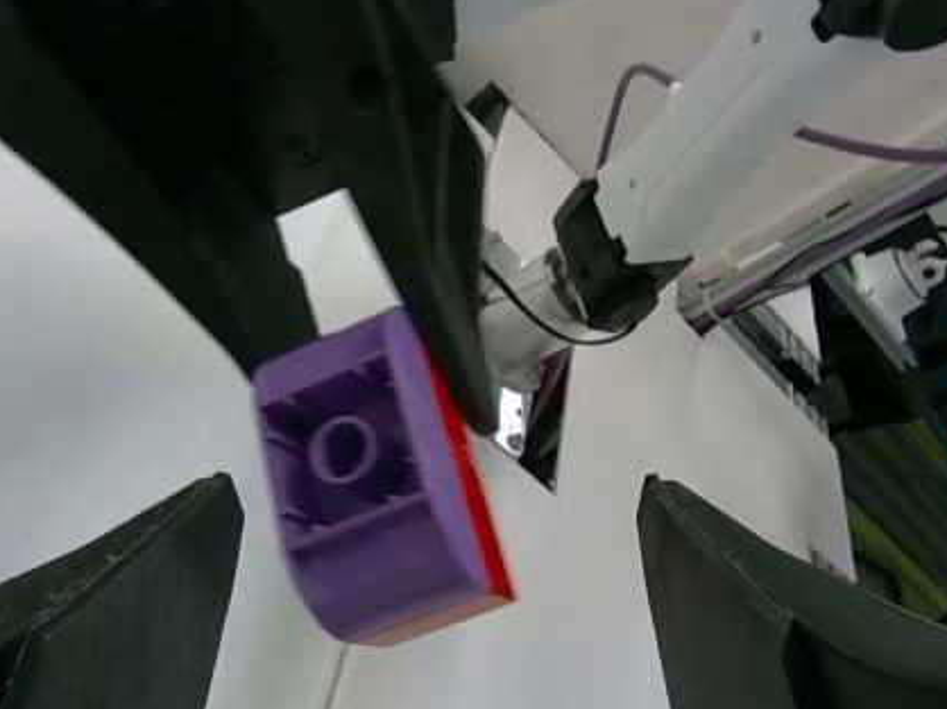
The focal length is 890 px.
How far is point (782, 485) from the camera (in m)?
0.948
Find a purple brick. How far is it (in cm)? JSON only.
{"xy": [379, 535], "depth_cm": 16.2}
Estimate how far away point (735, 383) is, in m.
0.976
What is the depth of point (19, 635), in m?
0.083
